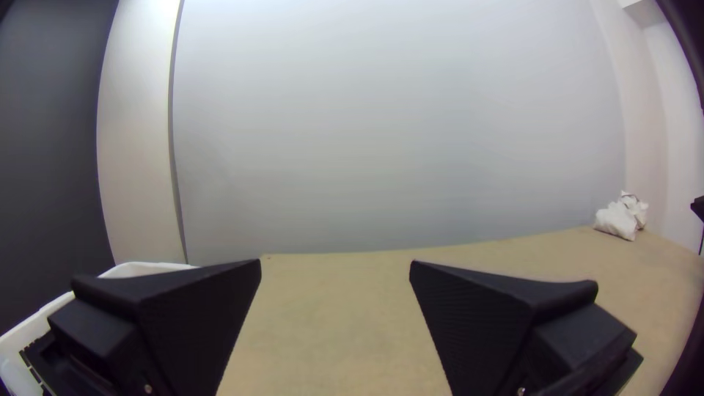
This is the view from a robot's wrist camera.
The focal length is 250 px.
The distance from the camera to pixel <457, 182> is 25.4 inches.
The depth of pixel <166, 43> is 24.7 inches.
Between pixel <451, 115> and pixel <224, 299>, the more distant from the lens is pixel <451, 115>.
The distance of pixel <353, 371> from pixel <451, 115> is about 25.4 inches.
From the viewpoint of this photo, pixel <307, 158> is 26.4 inches away.
